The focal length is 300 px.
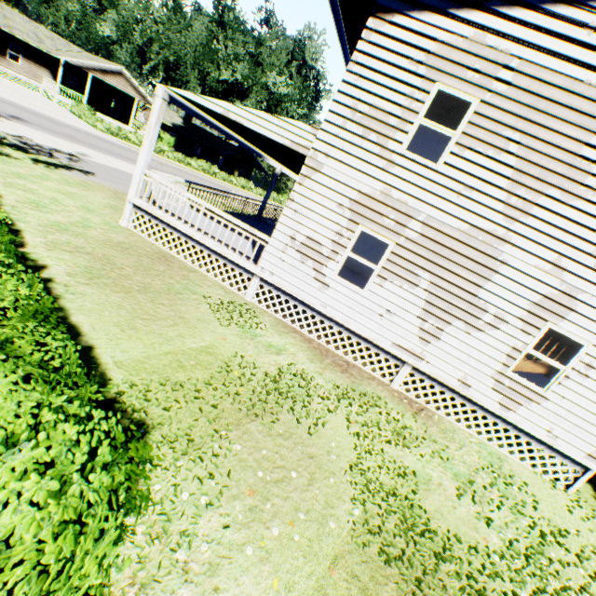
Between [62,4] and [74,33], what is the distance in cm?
488

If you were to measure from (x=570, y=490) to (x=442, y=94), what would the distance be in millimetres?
11467

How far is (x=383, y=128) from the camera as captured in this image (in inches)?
286

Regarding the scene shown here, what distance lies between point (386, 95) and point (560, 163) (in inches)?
161

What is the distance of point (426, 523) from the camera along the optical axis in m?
4.63

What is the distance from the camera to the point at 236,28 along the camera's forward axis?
3825 centimetres

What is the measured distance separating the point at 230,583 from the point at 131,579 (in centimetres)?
91

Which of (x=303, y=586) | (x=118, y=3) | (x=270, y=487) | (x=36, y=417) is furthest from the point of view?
(x=118, y=3)

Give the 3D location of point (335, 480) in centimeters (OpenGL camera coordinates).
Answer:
(58, -283, -461)

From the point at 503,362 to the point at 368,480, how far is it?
4988 mm

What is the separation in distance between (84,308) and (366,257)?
14788mm

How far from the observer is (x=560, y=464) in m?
8.29

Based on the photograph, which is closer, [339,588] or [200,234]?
[339,588]

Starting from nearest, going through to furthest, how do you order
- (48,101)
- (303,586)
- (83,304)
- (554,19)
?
(303,586) → (83,304) → (554,19) → (48,101)

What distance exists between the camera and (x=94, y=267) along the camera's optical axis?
6887 millimetres

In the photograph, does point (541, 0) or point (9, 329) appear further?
point (541, 0)

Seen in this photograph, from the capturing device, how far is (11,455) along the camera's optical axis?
1.51m

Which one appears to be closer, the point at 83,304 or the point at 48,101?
the point at 83,304

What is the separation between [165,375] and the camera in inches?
194

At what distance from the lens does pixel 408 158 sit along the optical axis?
7234 mm

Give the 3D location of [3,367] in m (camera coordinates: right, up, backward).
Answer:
(-1.91, -0.45, -1.93)

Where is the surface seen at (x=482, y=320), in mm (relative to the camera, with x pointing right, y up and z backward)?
(4616, -570, -7441)

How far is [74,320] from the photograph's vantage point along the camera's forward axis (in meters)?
5.11
